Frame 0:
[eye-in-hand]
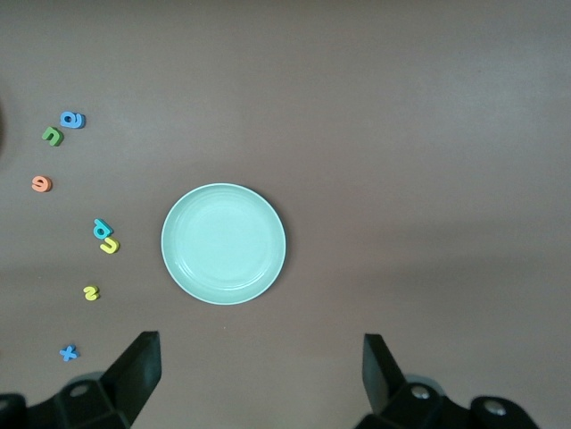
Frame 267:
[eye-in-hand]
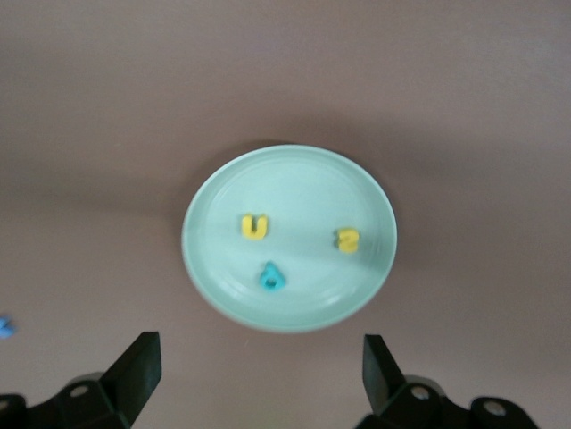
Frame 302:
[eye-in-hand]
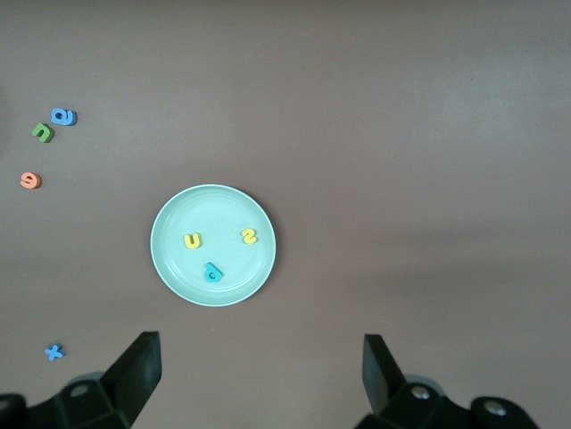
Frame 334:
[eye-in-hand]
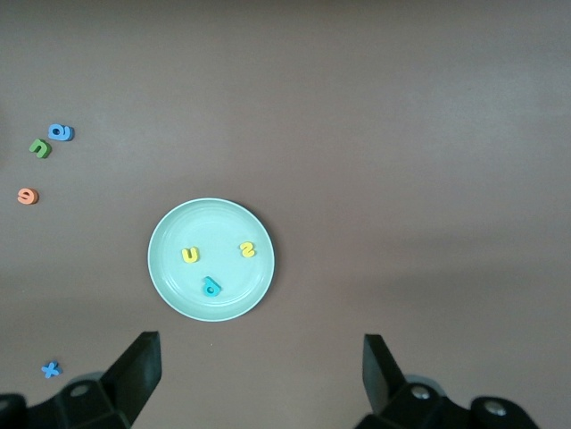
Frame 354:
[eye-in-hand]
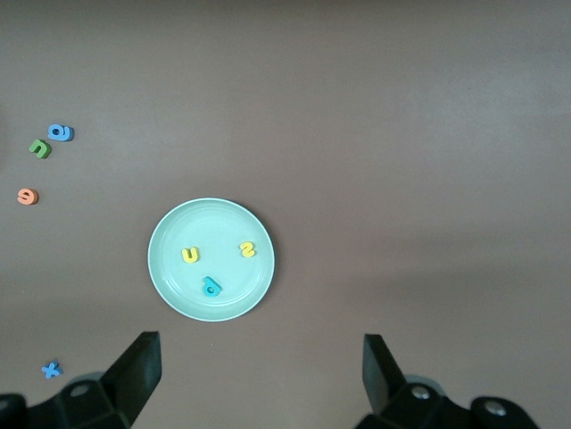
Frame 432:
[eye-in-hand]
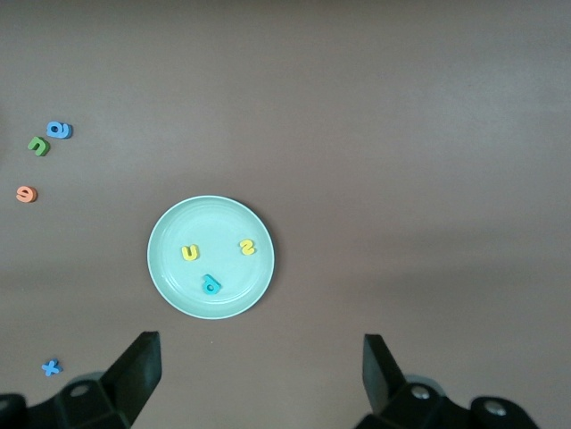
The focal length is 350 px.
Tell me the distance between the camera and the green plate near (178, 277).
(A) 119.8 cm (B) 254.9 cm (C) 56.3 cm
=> (C)
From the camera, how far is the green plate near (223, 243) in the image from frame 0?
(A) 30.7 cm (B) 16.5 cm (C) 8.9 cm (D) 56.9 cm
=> (D)
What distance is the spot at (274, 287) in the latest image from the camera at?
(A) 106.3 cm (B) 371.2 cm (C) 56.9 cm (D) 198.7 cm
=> (C)
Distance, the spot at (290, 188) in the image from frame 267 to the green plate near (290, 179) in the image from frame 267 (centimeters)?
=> 0.9 cm
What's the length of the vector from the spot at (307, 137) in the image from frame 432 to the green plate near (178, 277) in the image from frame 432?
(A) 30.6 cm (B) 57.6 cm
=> (A)
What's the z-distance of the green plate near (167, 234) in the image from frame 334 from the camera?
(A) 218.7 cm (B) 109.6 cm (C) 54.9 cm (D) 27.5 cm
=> (C)
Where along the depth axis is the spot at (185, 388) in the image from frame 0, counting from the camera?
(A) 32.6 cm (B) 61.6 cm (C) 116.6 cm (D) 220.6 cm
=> (B)
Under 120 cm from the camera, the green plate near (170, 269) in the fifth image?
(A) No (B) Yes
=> (B)
